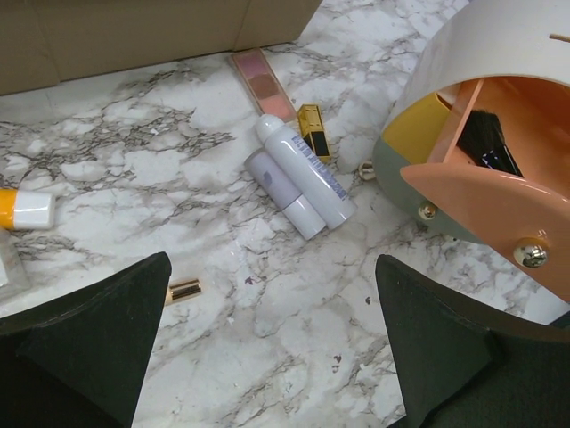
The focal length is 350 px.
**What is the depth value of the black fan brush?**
About 289 millimeters

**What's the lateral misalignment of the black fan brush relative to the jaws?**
Right by 169 millimeters

